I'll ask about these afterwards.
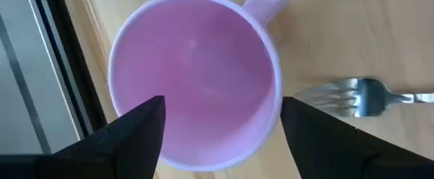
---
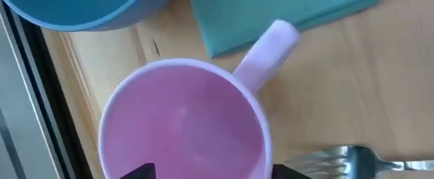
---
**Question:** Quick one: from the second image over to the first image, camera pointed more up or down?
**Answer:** down

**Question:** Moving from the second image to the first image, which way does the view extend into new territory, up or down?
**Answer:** down

